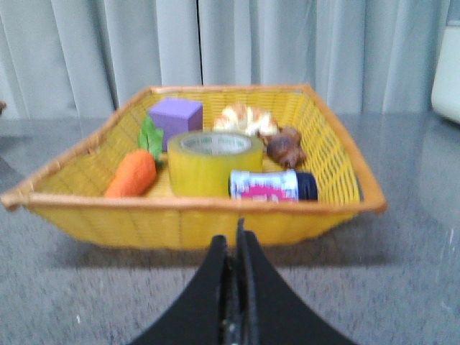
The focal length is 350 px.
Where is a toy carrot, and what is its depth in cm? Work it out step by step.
Pixel: (136, 172)
Opposite edges: (126, 155), (156, 172)
Size in pixels = √((156 - 126)² + (172 - 155)²) = 34 px
Real size ≈ 4.0 cm
Depth = focal length · real size / size in pixels = 350 · 4.0 / 34 = 41.2 cm
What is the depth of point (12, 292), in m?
0.273
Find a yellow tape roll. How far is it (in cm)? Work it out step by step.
Pixel: (203, 158)
Opposite edges: (168, 163), (261, 164)
Size in pixels = √((261 - 168)² + (164 - 163)²) = 93 px
Real size ≈ 10.3 cm
Depth = focal length · real size / size in pixels = 350 · 10.3 / 93 = 38.8 cm
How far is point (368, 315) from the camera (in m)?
0.241
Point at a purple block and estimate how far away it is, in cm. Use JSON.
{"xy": [176, 115], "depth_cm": 48.4}
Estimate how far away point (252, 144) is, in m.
0.405
